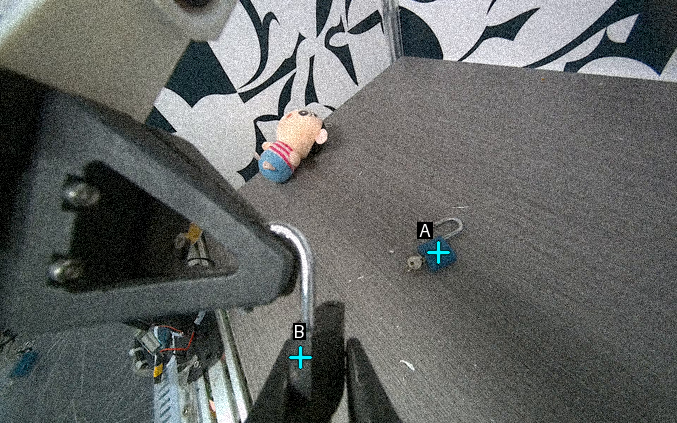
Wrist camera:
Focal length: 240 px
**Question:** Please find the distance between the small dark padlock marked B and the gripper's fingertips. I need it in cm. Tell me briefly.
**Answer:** Around 2.7cm to the small dark padlock marked B.

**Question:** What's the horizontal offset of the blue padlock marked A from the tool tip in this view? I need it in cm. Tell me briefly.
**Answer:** Maybe 15.1cm right.

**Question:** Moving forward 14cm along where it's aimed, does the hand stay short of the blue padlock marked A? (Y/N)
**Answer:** Y

